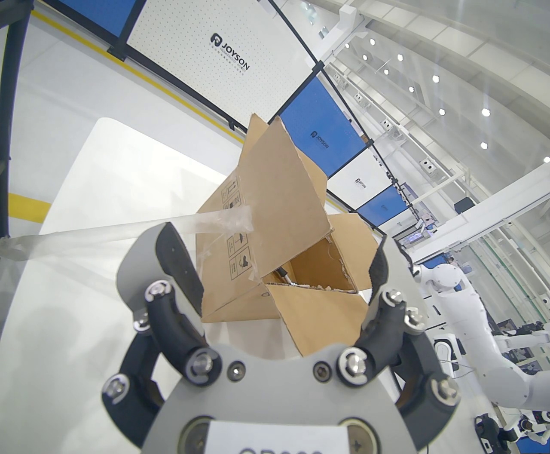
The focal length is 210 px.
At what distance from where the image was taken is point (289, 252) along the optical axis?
0.768ft

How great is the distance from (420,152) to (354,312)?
6.594 m

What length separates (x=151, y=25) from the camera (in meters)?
1.525

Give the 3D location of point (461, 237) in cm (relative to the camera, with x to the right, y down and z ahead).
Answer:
(444.9, 24.7, 486.4)

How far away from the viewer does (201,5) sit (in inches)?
59.59

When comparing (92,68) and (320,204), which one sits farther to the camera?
(92,68)

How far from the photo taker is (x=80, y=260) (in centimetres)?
26.3

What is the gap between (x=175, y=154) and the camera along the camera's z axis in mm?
521

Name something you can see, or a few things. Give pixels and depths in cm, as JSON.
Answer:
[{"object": "box", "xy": [276, 206], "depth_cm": 26.9}]

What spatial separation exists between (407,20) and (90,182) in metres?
6.991

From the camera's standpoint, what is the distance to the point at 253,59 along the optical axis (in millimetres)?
1898

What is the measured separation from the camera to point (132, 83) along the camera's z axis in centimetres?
153.7

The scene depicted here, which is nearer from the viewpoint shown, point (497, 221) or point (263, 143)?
point (263, 143)

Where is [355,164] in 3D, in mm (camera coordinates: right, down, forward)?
(1209, -1015, 3284)

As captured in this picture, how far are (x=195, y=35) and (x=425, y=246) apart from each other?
20.884 ft

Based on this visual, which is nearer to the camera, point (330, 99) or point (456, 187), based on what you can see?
point (330, 99)

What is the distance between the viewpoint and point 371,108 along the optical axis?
5508 millimetres

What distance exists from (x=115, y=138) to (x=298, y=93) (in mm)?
2294
